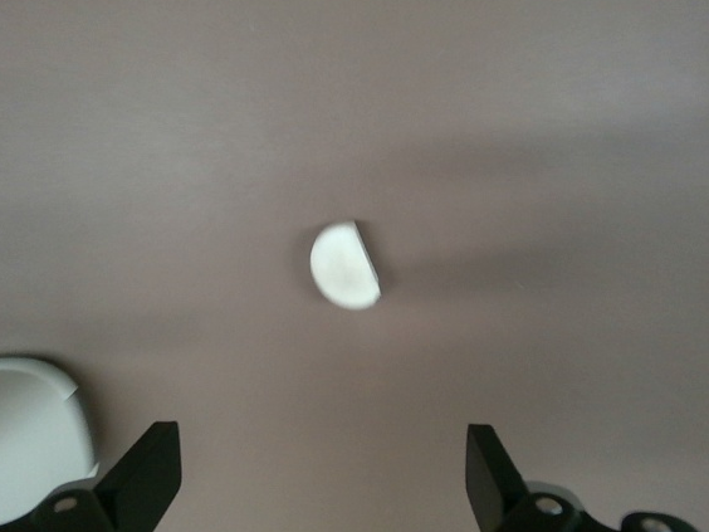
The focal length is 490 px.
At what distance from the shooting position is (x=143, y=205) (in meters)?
0.374

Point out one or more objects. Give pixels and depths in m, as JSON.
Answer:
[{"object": "bun", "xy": [345, 267], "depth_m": 0.358}]

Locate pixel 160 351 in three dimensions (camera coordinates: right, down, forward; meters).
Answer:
(-0.160, 0.071, 0.400)

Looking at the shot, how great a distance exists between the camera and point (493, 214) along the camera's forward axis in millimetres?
381

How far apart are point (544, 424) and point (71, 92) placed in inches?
18.26

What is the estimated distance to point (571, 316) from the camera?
40.1cm

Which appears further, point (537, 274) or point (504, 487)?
point (537, 274)

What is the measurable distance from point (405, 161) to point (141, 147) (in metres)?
0.199

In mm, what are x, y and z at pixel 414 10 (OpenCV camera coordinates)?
(43, -183, 348)

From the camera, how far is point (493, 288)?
39.4 cm

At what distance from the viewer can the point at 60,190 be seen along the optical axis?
37.0cm

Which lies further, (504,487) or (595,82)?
(595,82)

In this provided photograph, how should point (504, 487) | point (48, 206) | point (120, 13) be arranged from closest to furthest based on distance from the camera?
point (504, 487) < point (120, 13) < point (48, 206)

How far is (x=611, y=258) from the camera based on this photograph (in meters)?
0.391

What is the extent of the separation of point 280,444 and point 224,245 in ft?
0.588

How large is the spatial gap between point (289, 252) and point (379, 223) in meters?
0.074

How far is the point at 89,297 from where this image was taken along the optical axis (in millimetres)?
389

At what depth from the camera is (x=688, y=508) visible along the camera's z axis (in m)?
0.444
